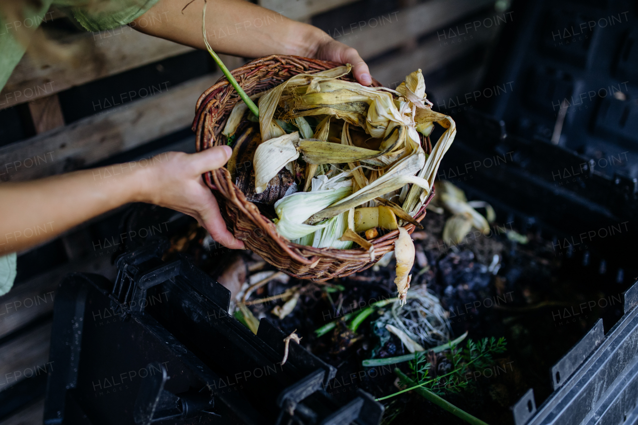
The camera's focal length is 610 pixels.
1. Between the wicker basket located at (246,210) and the green plant stalk located at (430,380), what's the distance, in mm?
About 375 mm.
2. From where this photo was taken, how far away is the yellow corn husk located at (381,186), in mm?
About 732 mm.
3. The wicker basket width, in mm?
About 258 mm.
4. Looking at this photo, what's the depth of the green plant stalk located at (430,380), in mm?
About 836 mm.
